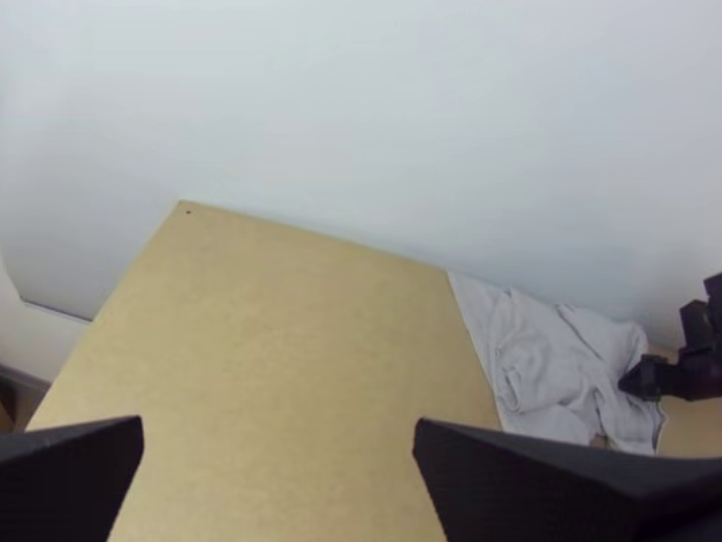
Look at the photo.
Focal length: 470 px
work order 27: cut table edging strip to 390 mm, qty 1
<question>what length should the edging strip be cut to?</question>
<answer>the edging strip should be cut to 390 mm.</answer>
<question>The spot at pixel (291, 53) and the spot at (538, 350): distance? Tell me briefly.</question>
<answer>Looks like 491 mm.</answer>
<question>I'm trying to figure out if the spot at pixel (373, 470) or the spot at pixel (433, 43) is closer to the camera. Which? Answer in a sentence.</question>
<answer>The spot at pixel (373, 470) is closest.</answer>
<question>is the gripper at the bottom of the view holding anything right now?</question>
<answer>no, nothing</answer>
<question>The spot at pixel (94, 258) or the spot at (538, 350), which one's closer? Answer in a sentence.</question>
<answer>It looks like the spot at (538, 350) is nearer.</answer>
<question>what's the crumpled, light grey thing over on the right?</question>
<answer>a piece of fabric</answer>
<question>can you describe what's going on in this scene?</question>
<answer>the camera looks down over a tan tabletop set against a plain white wall, with two dark gripper fingers at the bottom edge. some crumpled light grey fabric lies on the right side, and another dark mechanical part reaches in next to it. the rest of the surface is mostly bare.</answer>
